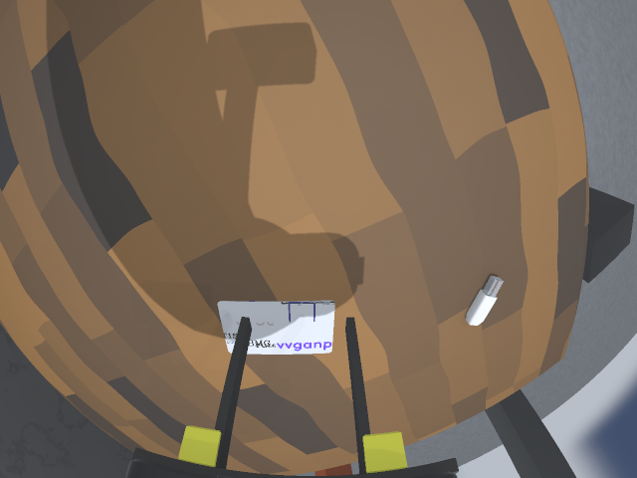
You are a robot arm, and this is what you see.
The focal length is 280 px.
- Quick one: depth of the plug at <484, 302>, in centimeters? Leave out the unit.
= 19.6
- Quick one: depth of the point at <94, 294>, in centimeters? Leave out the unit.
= 18.0
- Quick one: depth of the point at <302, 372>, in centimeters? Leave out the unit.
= 22.4
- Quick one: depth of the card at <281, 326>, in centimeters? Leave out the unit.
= 20.0
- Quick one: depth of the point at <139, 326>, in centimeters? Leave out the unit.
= 19.5
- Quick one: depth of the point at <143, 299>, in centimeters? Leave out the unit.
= 18.5
